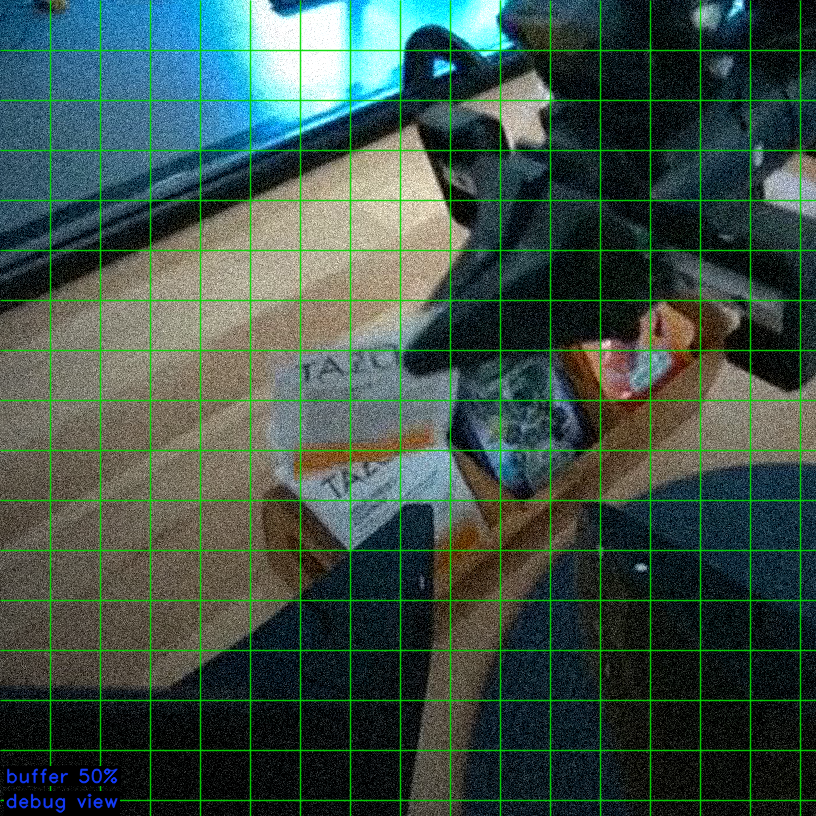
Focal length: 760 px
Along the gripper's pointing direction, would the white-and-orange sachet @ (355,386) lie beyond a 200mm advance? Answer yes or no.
no
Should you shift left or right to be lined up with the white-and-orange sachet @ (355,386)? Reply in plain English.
I'd say left.
